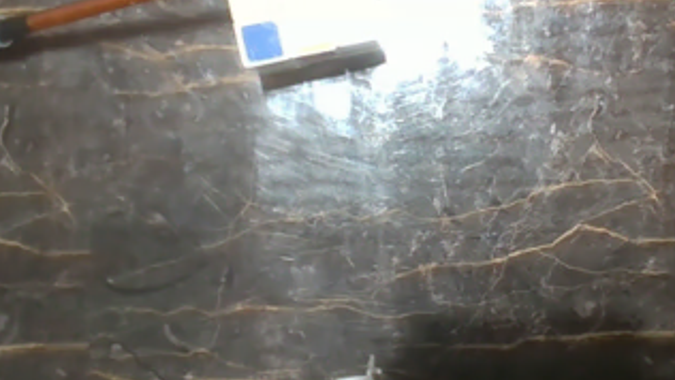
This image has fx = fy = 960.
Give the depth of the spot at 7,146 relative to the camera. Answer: Approx. 43.5 centimeters.
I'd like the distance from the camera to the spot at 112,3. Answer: Approx. 38.2 centimeters.
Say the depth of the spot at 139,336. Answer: Approx. 43.6 centimeters.
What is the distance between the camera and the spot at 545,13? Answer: Approx. 41.5 centimeters.
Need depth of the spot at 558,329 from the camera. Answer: Approx. 42.2 centimeters.
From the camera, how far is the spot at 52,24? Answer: Approx. 39.4 centimeters.
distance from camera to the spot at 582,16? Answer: Approx. 41.4 centimeters.
